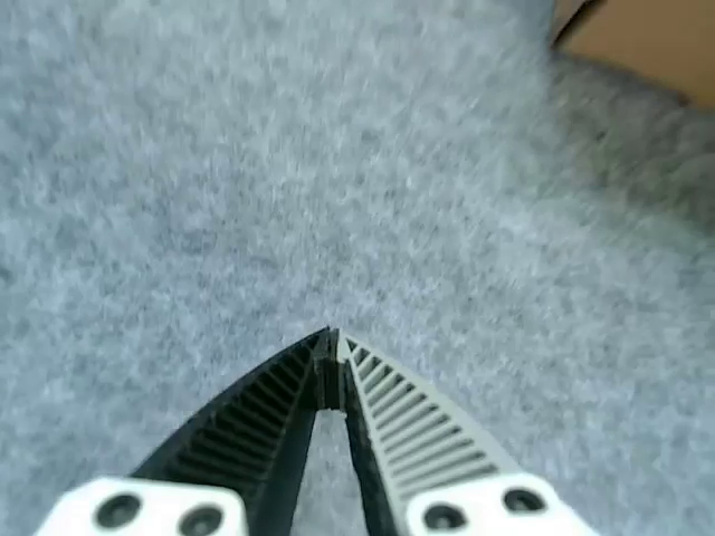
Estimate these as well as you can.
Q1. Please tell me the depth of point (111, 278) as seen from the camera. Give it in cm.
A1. 13.9 cm

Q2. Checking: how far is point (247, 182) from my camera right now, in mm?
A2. 145 mm

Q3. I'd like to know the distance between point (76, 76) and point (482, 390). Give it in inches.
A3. 5.7 in

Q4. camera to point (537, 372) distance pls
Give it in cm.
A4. 14.9 cm

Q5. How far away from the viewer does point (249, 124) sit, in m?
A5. 0.146 m

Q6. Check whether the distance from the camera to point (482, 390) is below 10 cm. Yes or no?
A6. no

